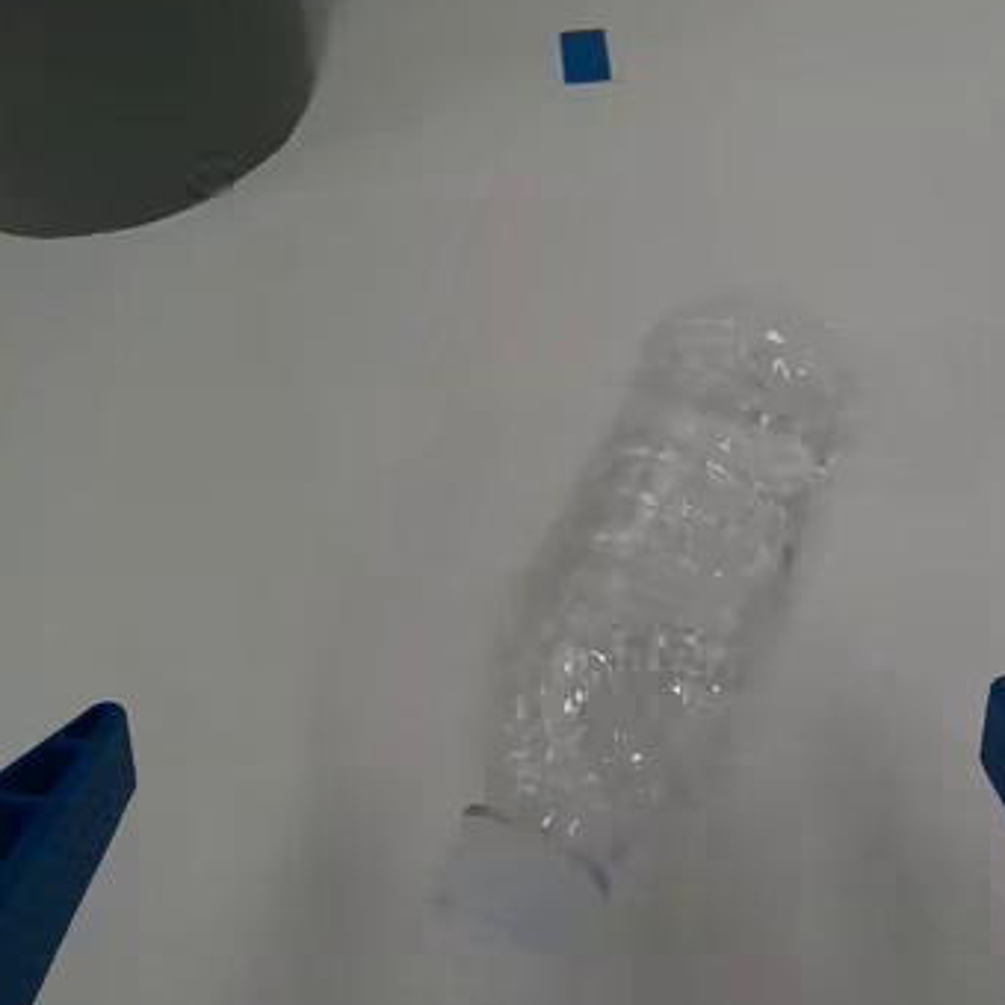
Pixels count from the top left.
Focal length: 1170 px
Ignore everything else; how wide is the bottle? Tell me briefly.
6 cm, roughly.
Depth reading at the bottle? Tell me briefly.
Looks like 30 cm.
